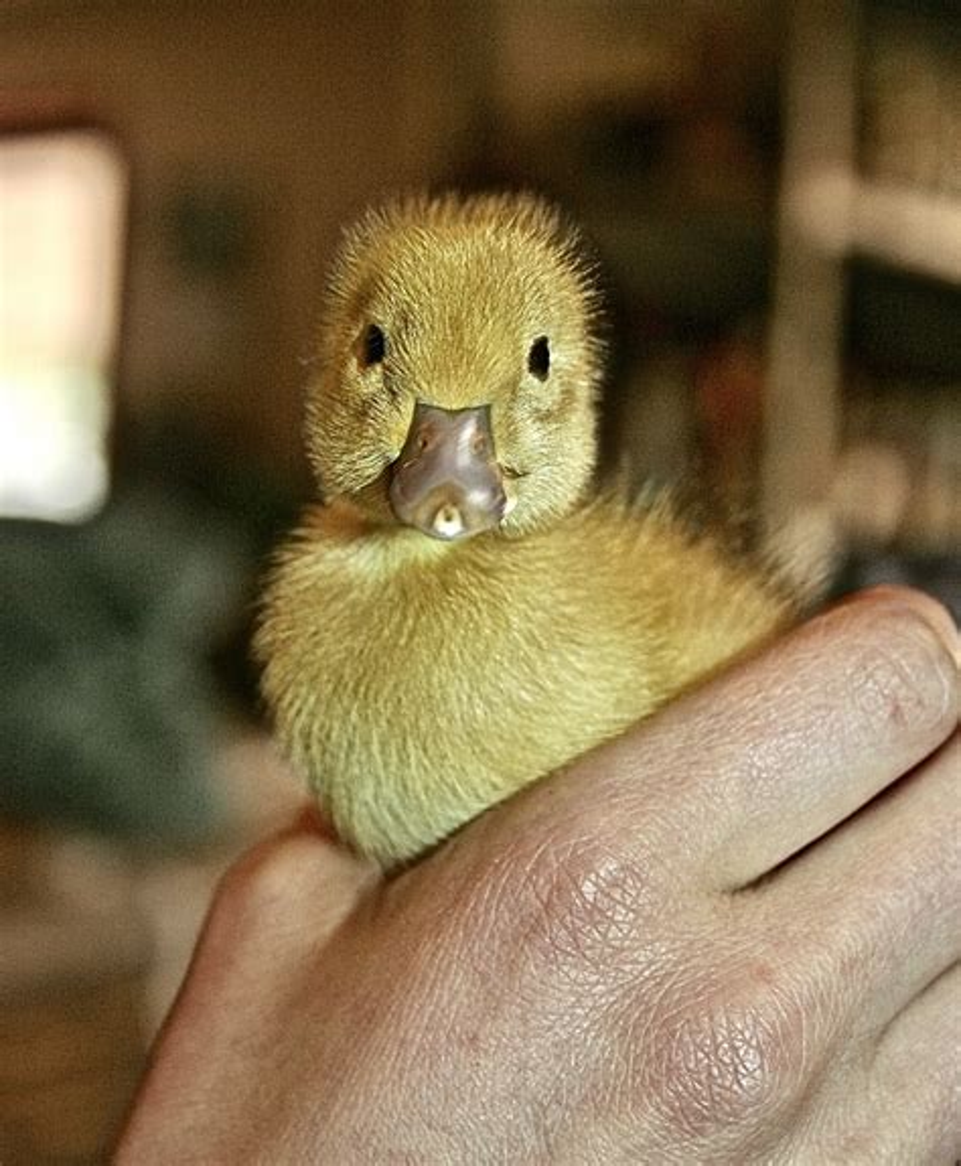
distance camera to the surface at (463, 516): 27.5 cm
the duckling seen at (475, 536) to the surface at (463, 516) dist: 3.1 cm
the surface at (629, 593) / the surface at (388, 262) distance: 4.7 cm
camera range to the duckling seen at (475, 536): 30.5 cm
